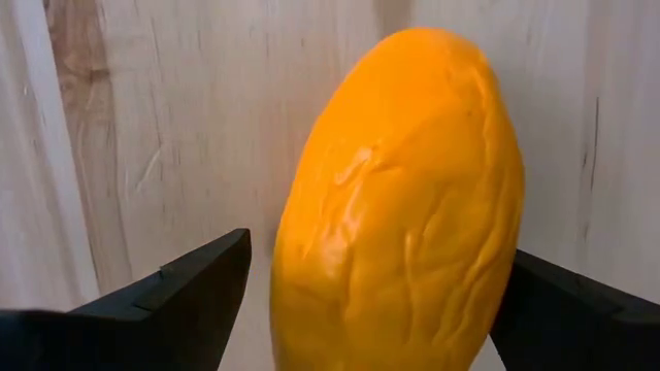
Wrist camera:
If you measured straight from point (269, 79) to point (611, 130) with a ruler, what would you get (centimeters)?
Answer:
13.1
please estimate depth for point (237, 73)
Answer in centimeters.
Answer:
11.0
Of point (465, 43) and point (154, 100), which one is farther from the camera?
Answer:
point (154, 100)
